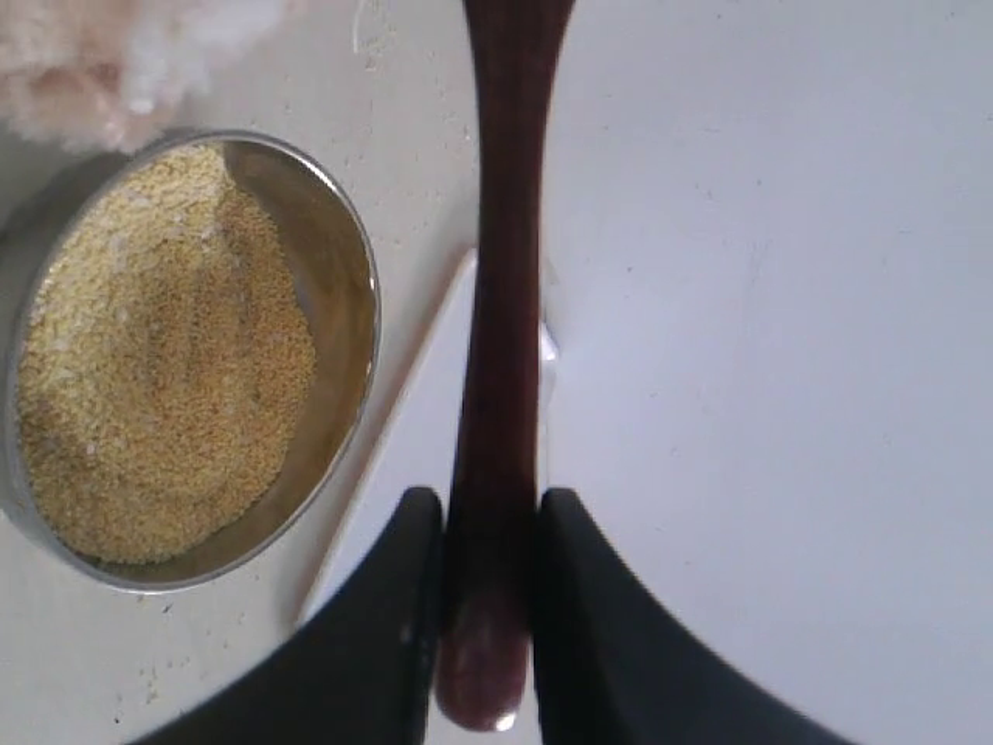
lateral/vertical alignment correction for the dark reddish-brown wooden spoon @ <505, 294>
Give it in inches. Positive means right and up. (+0.1, +1.6)
If the hand keeps moving straight where it points, how far until the fingertips are level with the yellow millet @ <162, 356> (inches)? 5.0
Figure out whether the steel bowl @ <348, 294> lies left or right of the hand. left
Give the along-axis distance from the fingertip plane to the white tray @ <745, 311>. Give it in inches. 14.4
How far forward of the tool tip is the steel bowl @ <348, 294>, along the tool axis (inches)? 6.7
Is the yellow millet @ <162, 356> on the left or right of the gripper as seen in the photo? left
